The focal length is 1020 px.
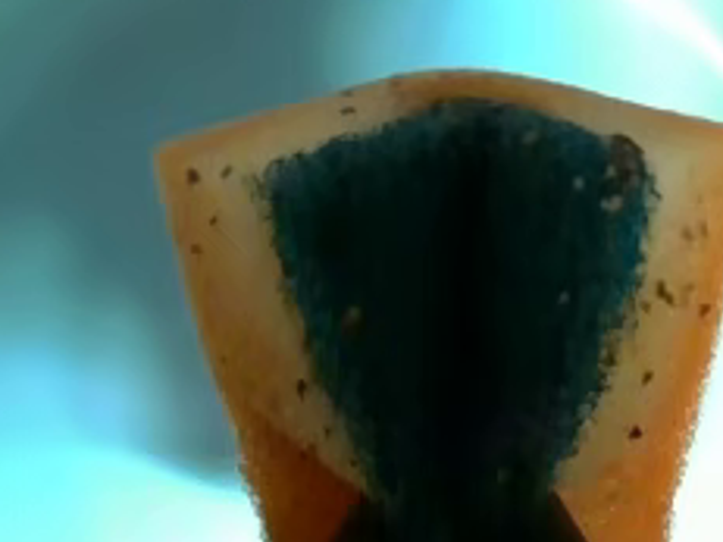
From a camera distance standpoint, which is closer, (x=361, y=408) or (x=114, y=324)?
(x=361, y=408)

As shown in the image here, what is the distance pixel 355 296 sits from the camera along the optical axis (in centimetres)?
7.9

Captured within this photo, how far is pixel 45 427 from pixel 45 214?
0.103 ft

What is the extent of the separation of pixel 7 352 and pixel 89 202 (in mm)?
25

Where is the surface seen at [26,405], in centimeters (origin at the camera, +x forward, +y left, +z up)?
(15.7, 4.9, -1.9)

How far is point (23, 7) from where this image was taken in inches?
5.90

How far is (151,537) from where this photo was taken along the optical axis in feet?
0.53

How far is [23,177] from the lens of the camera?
0.509 feet

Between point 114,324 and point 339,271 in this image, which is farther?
point 114,324

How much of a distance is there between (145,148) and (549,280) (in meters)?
0.10

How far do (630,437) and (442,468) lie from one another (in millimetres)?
18

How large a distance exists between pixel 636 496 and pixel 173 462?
8.9 centimetres

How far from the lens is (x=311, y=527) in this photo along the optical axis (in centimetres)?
8.6

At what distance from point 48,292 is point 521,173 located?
0.10 m

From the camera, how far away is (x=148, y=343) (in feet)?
0.52

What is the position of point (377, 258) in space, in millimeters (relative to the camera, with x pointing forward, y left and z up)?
(80, -1, 1)

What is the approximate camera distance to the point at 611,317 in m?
0.08

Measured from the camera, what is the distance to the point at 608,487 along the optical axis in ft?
0.28

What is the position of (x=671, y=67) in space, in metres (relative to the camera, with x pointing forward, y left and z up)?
(0.176, -0.056, 0.036)

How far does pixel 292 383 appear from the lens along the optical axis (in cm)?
8.5

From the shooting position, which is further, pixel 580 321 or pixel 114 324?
pixel 114 324
